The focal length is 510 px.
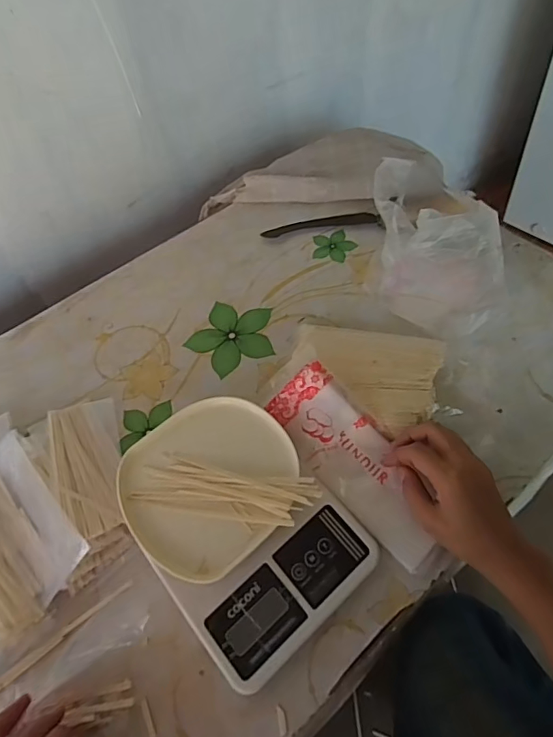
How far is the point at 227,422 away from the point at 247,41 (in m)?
0.666

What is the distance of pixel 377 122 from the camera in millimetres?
1051

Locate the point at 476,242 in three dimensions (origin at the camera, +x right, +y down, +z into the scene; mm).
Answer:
(202, -128, 492)

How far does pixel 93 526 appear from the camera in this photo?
0.497m

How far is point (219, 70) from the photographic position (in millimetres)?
803

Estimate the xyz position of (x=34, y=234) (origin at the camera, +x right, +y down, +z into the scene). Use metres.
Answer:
(-0.378, -0.213, 0.794)

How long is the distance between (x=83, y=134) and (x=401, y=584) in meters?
0.719

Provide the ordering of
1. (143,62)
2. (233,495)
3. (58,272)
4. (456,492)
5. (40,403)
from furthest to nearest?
(58,272), (143,62), (40,403), (233,495), (456,492)

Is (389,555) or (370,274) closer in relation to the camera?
(389,555)

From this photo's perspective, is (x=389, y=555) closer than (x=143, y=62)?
Yes

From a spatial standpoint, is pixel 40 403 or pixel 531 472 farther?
pixel 40 403

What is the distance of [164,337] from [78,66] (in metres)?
0.393

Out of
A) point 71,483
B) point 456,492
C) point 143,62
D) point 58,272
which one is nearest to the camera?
point 456,492

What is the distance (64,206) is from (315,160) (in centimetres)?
40.0

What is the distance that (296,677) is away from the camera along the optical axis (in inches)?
16.89

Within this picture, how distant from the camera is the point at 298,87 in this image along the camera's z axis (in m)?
0.907

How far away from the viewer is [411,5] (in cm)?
92.4

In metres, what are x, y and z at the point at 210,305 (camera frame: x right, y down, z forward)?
(-0.083, -0.083, 0.645)

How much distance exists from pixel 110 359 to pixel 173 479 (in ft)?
0.685

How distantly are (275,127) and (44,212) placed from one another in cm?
44.3

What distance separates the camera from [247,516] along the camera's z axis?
18.06 inches

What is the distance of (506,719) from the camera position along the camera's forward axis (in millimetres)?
548

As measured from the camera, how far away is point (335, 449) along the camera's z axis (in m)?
0.488
